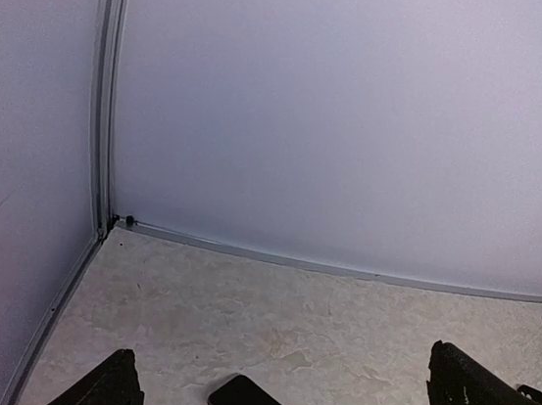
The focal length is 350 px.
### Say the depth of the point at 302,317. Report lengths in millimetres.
513

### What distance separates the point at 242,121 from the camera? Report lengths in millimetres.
507

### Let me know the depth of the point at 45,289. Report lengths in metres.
0.424

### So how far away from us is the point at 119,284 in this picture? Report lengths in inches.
18.7

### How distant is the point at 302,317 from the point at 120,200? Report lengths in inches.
15.0

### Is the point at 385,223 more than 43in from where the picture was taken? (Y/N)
N

